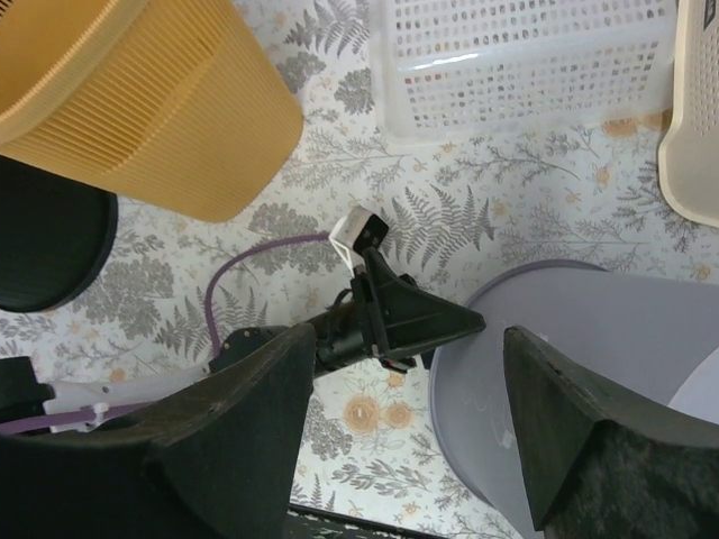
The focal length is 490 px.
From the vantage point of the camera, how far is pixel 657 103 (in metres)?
0.495

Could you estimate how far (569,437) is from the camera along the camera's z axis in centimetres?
8.3

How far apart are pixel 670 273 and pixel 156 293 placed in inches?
23.72

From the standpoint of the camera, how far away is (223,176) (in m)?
0.546

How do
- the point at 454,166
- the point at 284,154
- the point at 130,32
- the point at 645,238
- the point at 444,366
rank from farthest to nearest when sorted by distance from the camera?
the point at 284,154 > the point at 454,166 > the point at 645,238 > the point at 444,366 > the point at 130,32

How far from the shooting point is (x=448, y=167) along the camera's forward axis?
561 millimetres

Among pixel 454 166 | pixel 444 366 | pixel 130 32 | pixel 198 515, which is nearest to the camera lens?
pixel 198 515

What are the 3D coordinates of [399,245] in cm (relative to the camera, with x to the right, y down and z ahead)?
(4.7, -2.8, 56.2)

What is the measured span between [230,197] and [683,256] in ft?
1.653

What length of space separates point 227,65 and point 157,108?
0.076 metres

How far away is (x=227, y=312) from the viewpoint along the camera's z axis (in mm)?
610

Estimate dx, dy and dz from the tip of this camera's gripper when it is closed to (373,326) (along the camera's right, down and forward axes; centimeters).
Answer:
(-0.2, 2.7, 25.8)

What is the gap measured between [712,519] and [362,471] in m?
0.522

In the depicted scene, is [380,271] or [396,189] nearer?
[380,271]

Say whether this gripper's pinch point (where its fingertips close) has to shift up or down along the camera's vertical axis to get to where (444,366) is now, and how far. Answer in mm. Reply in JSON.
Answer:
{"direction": "down", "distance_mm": 65}

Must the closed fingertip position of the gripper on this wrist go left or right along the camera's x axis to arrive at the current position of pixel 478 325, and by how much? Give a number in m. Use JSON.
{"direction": "right", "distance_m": 0.080}

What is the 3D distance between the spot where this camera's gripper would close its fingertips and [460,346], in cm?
27.5

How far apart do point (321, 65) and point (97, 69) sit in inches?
13.13

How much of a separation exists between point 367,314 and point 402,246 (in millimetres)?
163

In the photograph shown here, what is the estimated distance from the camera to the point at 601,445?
0.229 feet

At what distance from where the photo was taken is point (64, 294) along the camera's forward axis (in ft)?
2.177

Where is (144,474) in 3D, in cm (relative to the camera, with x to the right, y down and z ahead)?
(-2.4, 2.3, 5.8)

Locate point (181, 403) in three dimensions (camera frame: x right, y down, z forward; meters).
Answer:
(-0.031, 0.024, 0.089)

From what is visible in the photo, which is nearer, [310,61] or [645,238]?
[645,238]

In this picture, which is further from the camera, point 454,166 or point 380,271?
point 454,166

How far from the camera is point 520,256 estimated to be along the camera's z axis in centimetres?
51.9

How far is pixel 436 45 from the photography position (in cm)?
48.1
